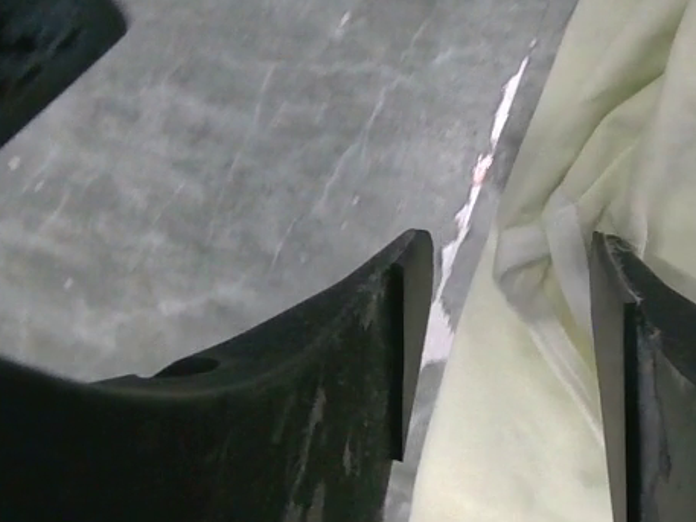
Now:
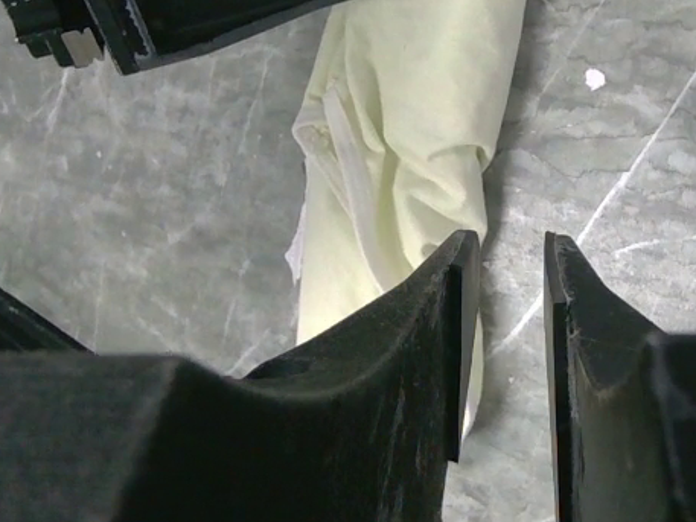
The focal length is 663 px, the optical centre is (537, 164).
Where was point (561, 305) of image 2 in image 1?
on the gripper
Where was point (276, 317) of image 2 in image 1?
hidden
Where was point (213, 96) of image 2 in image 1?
[274, 123]
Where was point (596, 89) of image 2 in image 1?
out of view
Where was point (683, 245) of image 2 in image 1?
out of view
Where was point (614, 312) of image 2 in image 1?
on the gripper
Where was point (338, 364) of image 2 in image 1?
on the gripper
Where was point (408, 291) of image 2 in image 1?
on the gripper
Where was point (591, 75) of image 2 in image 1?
out of view
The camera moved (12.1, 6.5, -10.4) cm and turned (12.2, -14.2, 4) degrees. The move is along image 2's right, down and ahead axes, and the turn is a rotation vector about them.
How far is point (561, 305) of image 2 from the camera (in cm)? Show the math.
In image 1: it moves with the camera, so can't triangulate
Depth ≈ 10.0 cm
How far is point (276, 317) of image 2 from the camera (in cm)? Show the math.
In image 1: hidden, so can't triangulate
Depth ≈ 30.1 cm
